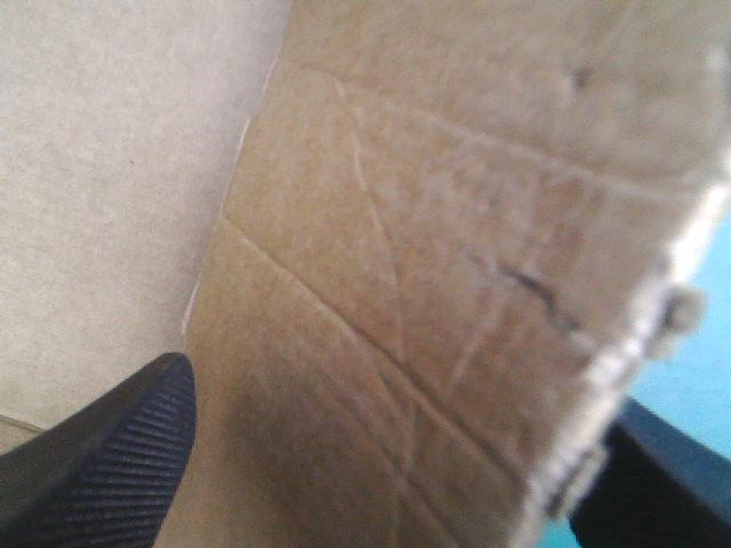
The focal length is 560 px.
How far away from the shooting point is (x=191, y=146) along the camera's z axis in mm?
160

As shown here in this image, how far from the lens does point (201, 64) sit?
154 mm

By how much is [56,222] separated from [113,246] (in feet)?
0.058

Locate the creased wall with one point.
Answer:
(433, 284)

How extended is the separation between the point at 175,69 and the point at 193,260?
5.4 centimetres

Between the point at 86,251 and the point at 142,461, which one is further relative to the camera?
the point at 86,251

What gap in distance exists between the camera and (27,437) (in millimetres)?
185

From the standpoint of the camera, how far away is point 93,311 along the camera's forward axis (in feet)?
0.570

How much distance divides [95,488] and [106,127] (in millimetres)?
110

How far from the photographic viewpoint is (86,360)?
0.178 metres

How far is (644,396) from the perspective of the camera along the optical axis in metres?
0.171

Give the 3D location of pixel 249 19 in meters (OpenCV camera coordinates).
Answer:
(-0.030, -0.060, 0.151)

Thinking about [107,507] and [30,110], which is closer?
[107,507]

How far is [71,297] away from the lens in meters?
0.173

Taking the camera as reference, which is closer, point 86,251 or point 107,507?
point 107,507

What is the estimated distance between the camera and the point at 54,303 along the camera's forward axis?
0.174 meters

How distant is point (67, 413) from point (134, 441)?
109 mm

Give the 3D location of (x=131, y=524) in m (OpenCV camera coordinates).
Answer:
(-0.038, 0.046, 0.094)
